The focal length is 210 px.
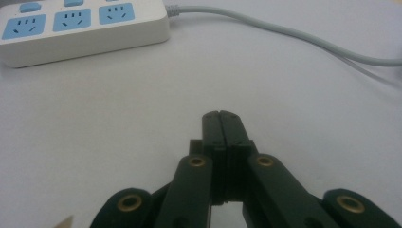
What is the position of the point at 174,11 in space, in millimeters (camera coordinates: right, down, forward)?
(-30, -118, 237)

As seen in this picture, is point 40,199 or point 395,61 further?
point 395,61

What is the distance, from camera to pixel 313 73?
208 mm

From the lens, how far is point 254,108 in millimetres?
183

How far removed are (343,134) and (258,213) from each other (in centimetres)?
14.8

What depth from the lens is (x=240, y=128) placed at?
93 millimetres

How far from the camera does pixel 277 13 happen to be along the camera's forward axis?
26.9 cm

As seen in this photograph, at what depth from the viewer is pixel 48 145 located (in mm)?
159

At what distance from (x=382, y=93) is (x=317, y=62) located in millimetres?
66

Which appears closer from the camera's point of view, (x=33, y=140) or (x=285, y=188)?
(x=285, y=188)

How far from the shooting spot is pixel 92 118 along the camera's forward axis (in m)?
0.173

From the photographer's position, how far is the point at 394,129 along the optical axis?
174 millimetres

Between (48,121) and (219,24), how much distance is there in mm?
206

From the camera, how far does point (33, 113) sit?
0.175 m

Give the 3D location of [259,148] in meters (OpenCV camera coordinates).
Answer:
(0.047, 0.027, 0.161)

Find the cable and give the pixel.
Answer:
(295, 35)

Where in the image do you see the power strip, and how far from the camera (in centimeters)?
(80, 29), 19.4 centimeters

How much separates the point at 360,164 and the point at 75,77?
0.847ft

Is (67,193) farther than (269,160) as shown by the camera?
Yes
